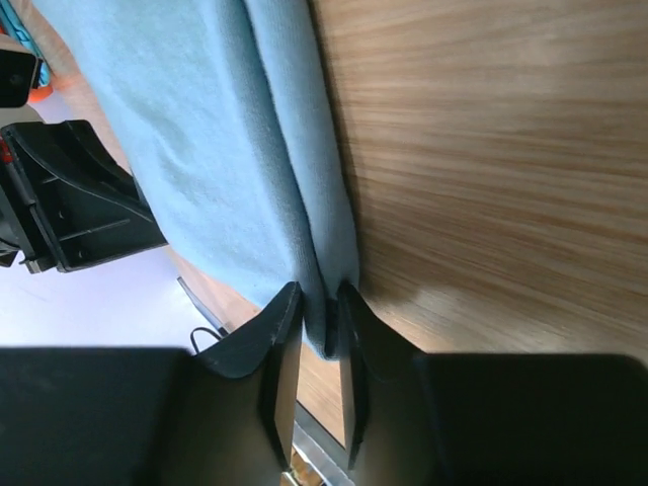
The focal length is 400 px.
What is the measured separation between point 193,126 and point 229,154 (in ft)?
0.080

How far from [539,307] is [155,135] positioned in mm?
178

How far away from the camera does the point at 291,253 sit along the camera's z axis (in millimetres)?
133

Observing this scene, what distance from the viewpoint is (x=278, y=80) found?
10.0 cm

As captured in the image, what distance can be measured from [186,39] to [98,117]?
1.157ft

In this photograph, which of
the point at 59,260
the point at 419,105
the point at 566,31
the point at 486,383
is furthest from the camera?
the point at 59,260

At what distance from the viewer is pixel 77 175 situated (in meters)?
0.260

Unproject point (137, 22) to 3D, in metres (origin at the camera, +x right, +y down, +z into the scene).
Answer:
(-0.072, -0.084, 0.150)

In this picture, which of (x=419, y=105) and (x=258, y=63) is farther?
(x=258, y=63)

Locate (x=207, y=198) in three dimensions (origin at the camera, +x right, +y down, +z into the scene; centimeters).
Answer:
(-5.5, -2.0, 18.4)

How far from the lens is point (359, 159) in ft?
0.358

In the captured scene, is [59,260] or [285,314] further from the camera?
[59,260]

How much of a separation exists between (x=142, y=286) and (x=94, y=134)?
577 millimetres

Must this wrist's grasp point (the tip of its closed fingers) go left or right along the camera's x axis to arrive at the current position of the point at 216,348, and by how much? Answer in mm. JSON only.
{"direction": "left", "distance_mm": 20}

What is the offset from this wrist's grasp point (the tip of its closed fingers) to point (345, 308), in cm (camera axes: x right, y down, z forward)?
(0.9, 0.1, -3.5)

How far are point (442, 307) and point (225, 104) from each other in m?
0.094

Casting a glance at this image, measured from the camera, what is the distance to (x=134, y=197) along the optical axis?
270 mm

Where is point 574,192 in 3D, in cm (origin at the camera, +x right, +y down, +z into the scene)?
(4.3, -0.9, 6.7)

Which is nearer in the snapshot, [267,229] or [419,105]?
[419,105]

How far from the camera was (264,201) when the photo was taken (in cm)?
13.1

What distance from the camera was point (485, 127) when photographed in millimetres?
73

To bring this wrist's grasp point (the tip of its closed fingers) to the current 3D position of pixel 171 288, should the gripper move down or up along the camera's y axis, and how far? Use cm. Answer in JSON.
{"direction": "down", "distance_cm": 8.0}

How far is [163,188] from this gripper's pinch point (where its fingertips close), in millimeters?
118

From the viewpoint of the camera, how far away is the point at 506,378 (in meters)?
0.033

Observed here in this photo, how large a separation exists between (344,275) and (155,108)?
117 millimetres

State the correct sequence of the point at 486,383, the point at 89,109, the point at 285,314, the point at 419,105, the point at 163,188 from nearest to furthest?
the point at 486,383 < the point at 419,105 < the point at 285,314 < the point at 163,188 < the point at 89,109

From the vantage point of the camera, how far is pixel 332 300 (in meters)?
0.140
